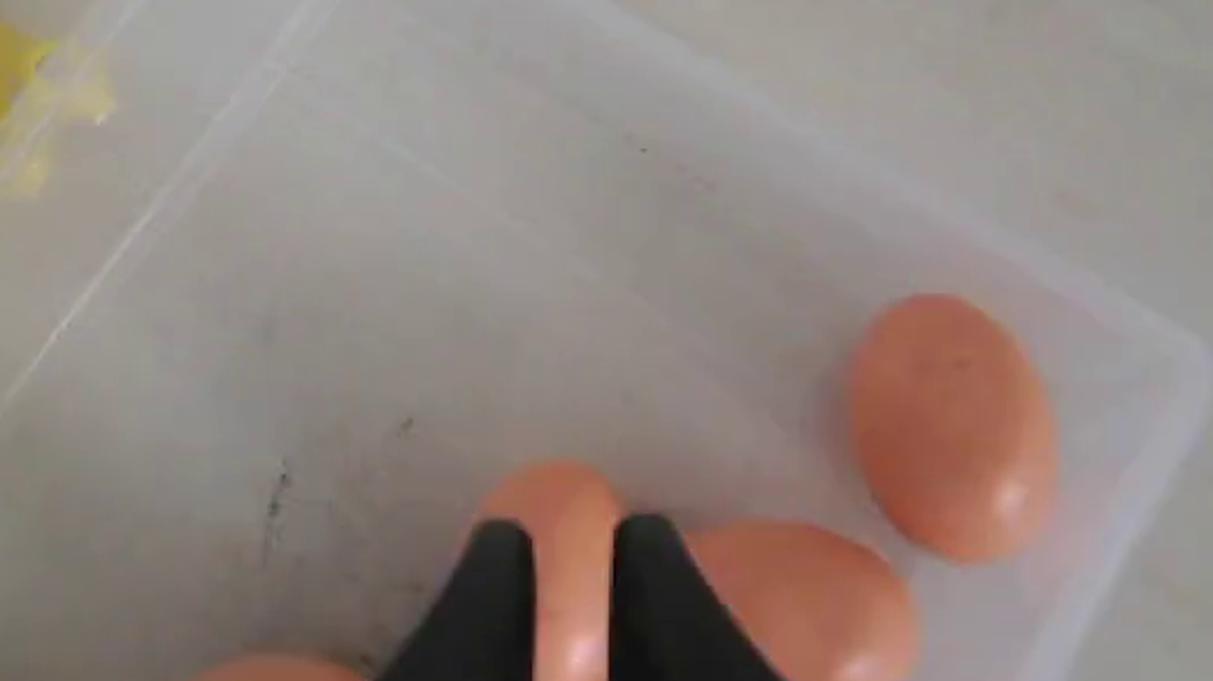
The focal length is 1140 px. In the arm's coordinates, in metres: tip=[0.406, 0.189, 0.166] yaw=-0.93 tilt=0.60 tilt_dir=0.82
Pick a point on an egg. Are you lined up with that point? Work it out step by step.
Egg: pixel (568, 496)
Spot straight below the gripper: (641, 581)
Gap right in the picture ≈ -0.015 m
Gap up in the picture ≈ 0.019 m
Picture right, in the arm's axes = (cos(yaw), sin(yaw)) = (cos(-0.93), sin(-0.93)) = (0.598, -0.802)
Picture up, in the arm's axes = (-sin(yaw), cos(yaw)) = (0.802, 0.598)
Move = gap right · picture right + gap up · picture up = -0.015 · (0.598, -0.802) + 0.019 · (0.802, 0.598) = (0.006, 0.023) m
Goal = tip + move = (0.406, 0.189) + (0.006, 0.023) = (0.412, 0.212) m
Length of the move = √(0.006² + 0.023²) = 0.024 m
Lined up (within 0.02 m)? 0.024 ≥ 0.02, so no
